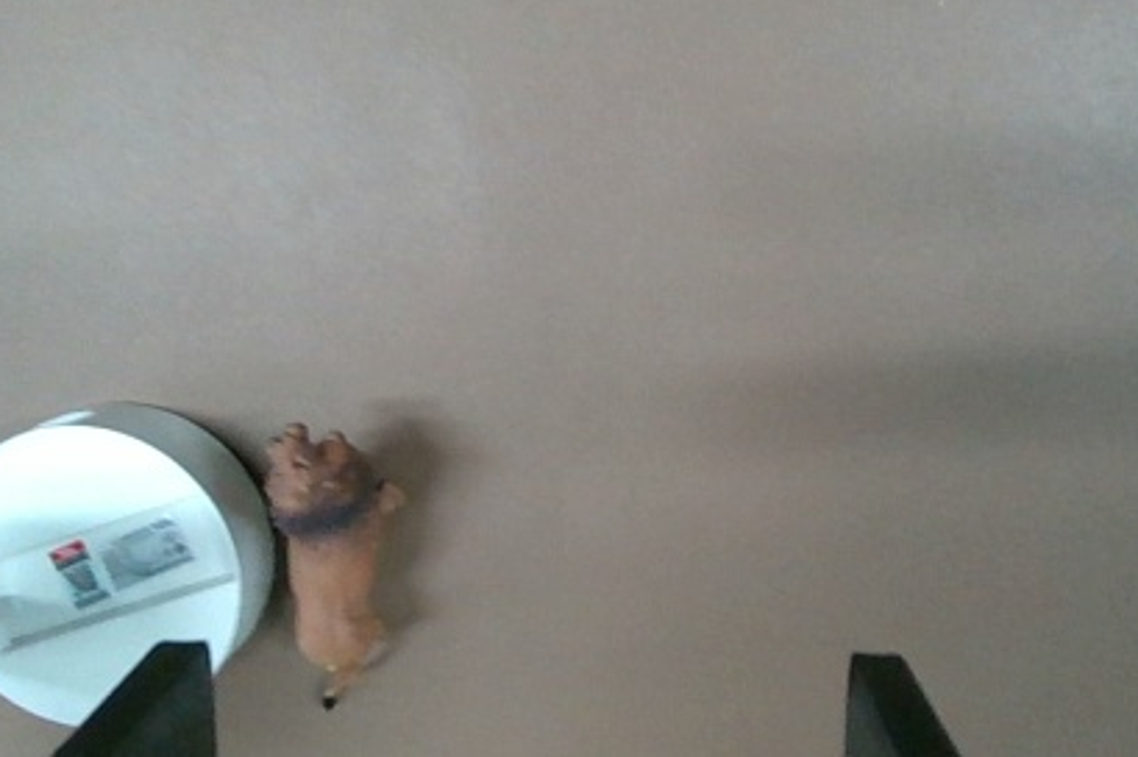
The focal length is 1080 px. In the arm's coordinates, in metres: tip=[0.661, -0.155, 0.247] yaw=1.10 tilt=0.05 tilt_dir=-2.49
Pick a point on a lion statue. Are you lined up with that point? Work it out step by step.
Lion statue: pixel (338, 566)
Going straight down, the gripper lands at: (603, 425)
Gap right in the picture ~ -0.090 m
Gap up in the picture ~ -0.038 m
Picture right, in the arm's axes = (cos(yaw), sin(yaw)) = (cos(1.10), sin(1.10)) = (0.454, 0.891)
Picture up, in the arm's axes = (-sin(yaw), cos(yaw)) = (-0.891, 0.454)
Move = gap right * picture right + gap up * picture up = -0.090 * (0.454, 0.891) + (-0.038) * (-0.891, 0.454) = (-0.007, -0.097) m
New position = tip + move = (0.661, -0.155) + (-0.007, -0.097) = (0.654, -0.252) m
Length of the move = sqrt((-0.007)**2 + (-0.097)**2) = 0.097 m
Lined up (within 0.02 m)? 0.097 >= 0.02, so no
